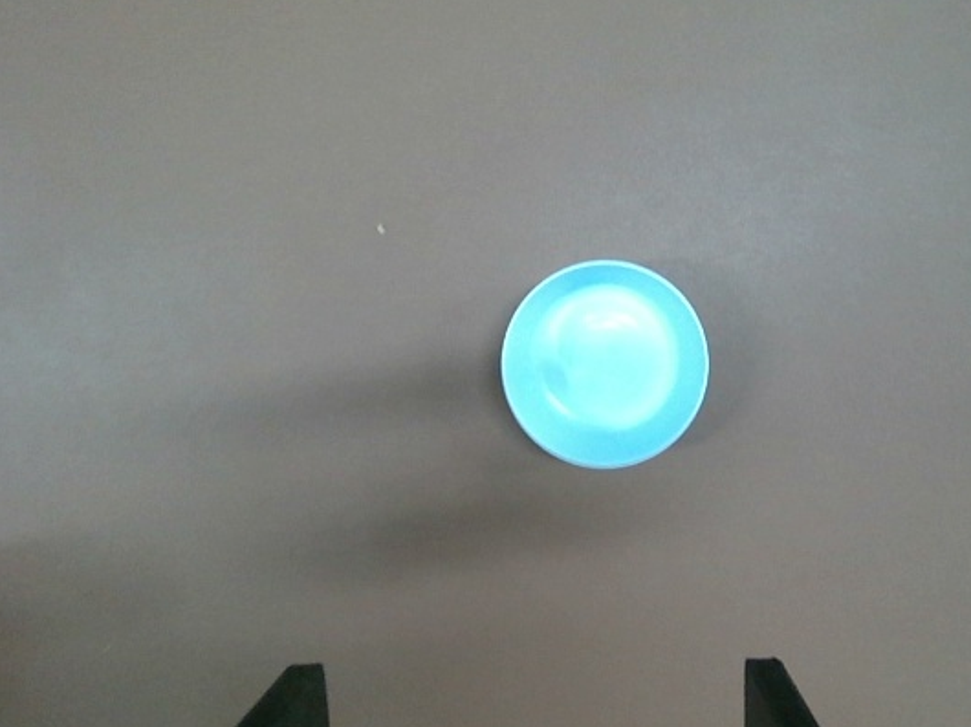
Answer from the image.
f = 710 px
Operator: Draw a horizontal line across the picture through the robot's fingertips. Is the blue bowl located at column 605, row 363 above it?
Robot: Yes.
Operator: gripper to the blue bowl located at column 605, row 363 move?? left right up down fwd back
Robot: Right: 2.8 cm, up: 6.0 cm and forward: 29.7 cm.
